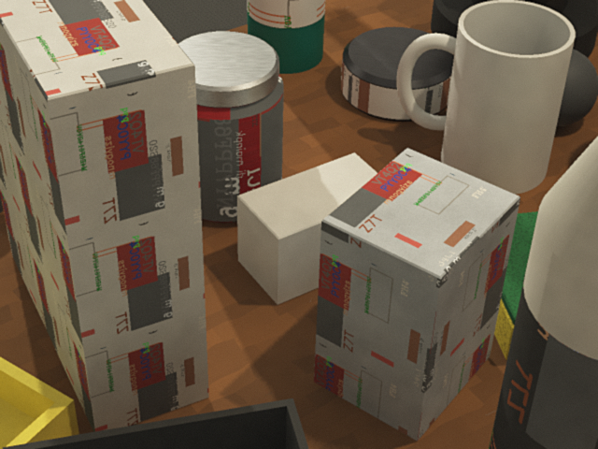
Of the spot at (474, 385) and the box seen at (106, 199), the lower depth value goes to the box seen at (106, 199).
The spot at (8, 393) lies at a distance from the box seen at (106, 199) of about 15 cm.
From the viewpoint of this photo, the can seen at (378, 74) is 78 cm away.
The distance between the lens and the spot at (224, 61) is 66 cm.
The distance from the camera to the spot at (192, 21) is 237 cm.
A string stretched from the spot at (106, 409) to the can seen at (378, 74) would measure 34 cm.
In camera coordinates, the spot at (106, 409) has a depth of 56 cm.
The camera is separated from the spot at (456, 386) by 59 cm.
